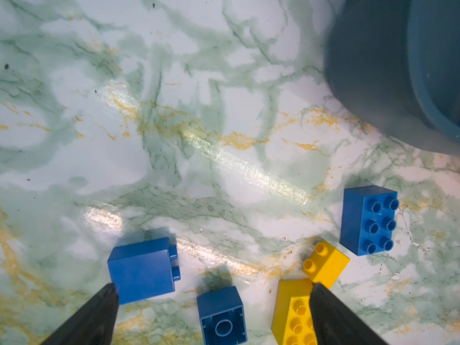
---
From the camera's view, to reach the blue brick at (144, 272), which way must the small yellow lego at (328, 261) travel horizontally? left
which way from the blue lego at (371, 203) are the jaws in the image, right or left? left
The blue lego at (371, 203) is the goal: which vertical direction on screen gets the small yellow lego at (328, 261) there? up
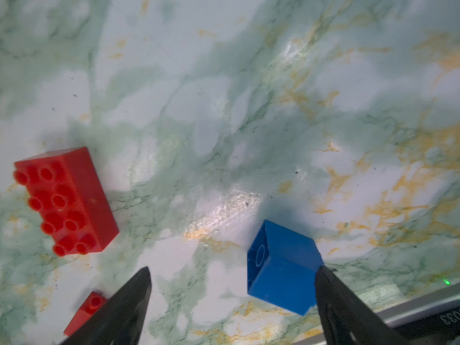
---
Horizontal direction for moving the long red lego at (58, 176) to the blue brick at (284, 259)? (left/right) right
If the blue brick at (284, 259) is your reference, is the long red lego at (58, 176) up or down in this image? up
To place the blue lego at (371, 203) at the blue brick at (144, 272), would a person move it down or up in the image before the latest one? down
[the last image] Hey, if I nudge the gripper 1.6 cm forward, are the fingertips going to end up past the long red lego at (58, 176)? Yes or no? no
